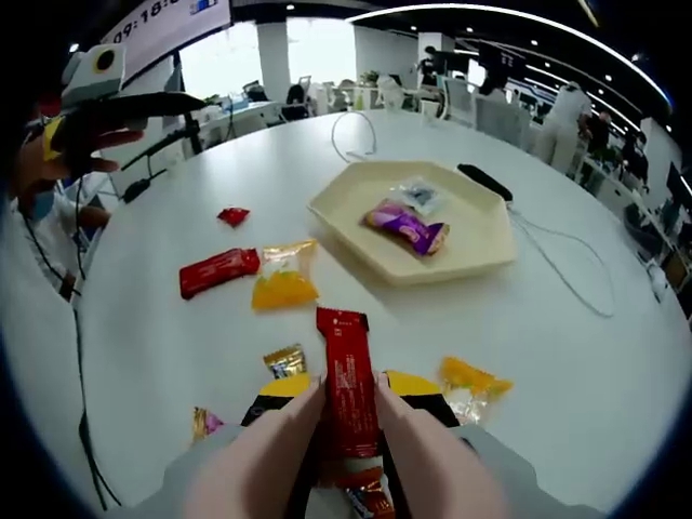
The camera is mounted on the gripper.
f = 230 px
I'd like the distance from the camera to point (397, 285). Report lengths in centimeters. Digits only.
18.1
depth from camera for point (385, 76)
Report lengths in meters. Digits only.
2.383
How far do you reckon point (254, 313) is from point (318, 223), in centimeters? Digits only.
11.9
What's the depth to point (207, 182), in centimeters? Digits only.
35.6
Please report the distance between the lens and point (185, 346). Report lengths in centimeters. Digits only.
14.2
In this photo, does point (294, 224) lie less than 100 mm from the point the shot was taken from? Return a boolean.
False
